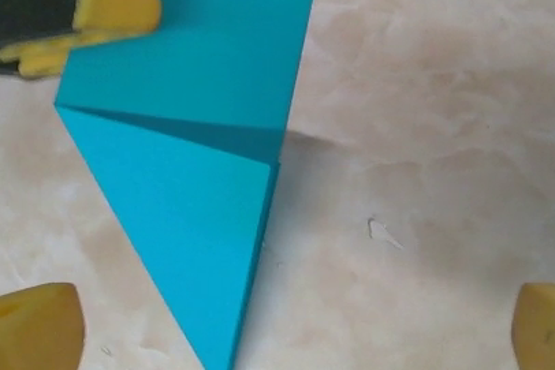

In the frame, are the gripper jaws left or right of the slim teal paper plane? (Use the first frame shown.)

Right.

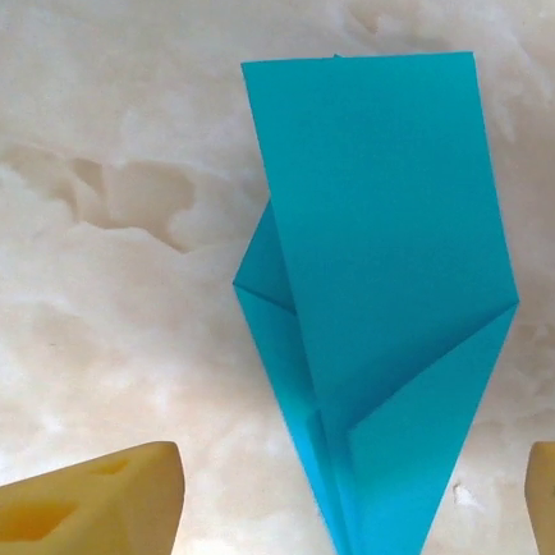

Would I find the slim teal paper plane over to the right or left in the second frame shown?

Right.

